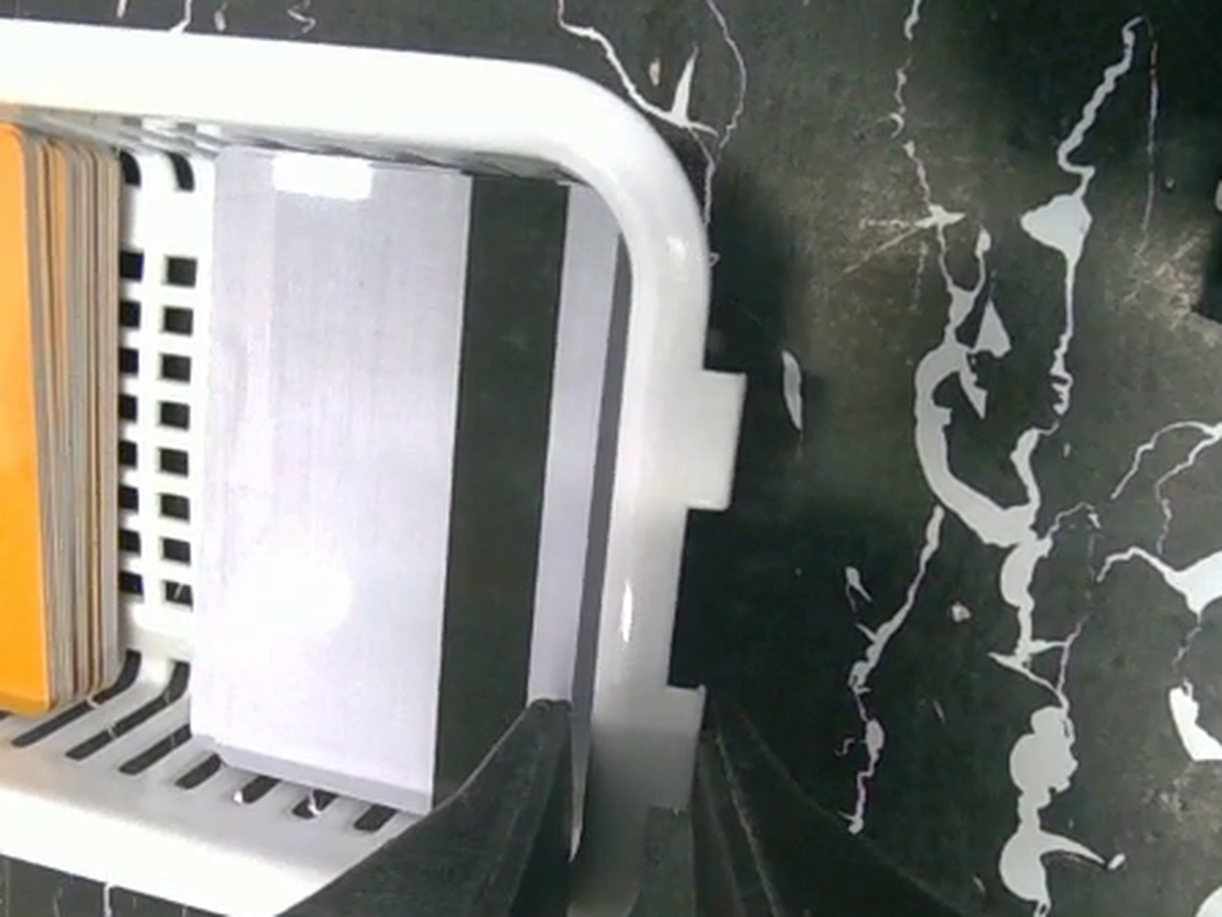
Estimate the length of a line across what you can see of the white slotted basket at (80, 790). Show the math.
Real size ≈ 10.8 cm
Edges: (51, 862), (131, 33)
Size in the image = sqrt((131 - 51)^2 + (862 - 33)^2) = 833 px
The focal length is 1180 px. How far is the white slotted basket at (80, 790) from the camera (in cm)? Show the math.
Depth = focal length * real size / size in the image = 1180 * 10.8 / 833 = 15.3 cm
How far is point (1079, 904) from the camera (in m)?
0.17
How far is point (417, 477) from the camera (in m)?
0.16
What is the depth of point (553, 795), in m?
0.12
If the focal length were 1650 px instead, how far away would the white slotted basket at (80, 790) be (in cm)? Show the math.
Depth = focal length * real size / size in the image = 1650 * 10.8 / 833 = 21.4 cm
